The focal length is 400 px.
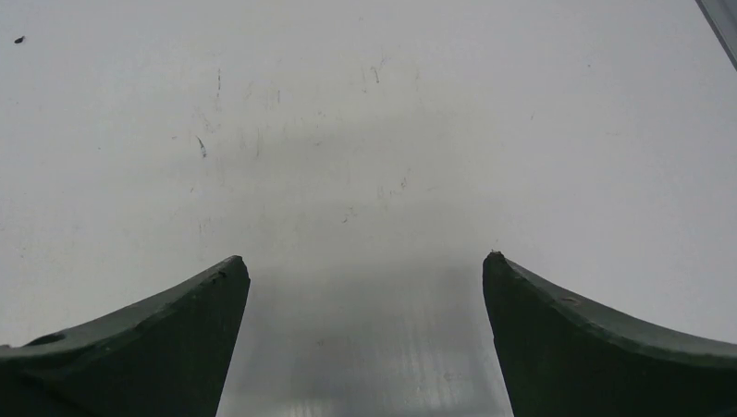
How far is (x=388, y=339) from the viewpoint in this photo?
0.555 ft

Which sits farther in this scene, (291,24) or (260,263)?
(291,24)

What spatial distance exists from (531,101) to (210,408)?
0.20m

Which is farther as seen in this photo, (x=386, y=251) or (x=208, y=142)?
(x=208, y=142)

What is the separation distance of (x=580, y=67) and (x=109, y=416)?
9.76 inches

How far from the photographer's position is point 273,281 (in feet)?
0.59

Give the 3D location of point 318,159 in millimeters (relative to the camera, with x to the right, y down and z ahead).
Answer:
(-25, -25, 202)

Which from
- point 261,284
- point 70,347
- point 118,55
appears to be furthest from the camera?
point 118,55

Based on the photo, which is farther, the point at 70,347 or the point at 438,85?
the point at 438,85

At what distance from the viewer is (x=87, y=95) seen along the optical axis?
219 mm

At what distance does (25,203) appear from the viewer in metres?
0.20

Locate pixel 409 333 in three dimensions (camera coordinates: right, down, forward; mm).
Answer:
(17, 54, 170)

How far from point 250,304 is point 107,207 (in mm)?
89

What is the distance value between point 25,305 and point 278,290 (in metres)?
0.12

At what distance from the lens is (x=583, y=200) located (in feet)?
0.62

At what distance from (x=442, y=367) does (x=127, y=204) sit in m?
0.17

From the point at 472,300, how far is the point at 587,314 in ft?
0.29

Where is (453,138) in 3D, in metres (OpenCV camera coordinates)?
(0.043, -0.036, 0.204)

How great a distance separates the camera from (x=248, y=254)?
0.18 metres

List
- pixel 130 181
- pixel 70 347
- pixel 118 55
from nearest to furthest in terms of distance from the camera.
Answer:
pixel 70 347
pixel 130 181
pixel 118 55

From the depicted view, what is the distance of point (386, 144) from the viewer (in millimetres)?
204

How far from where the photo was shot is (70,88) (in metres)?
0.22

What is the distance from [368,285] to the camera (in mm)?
178
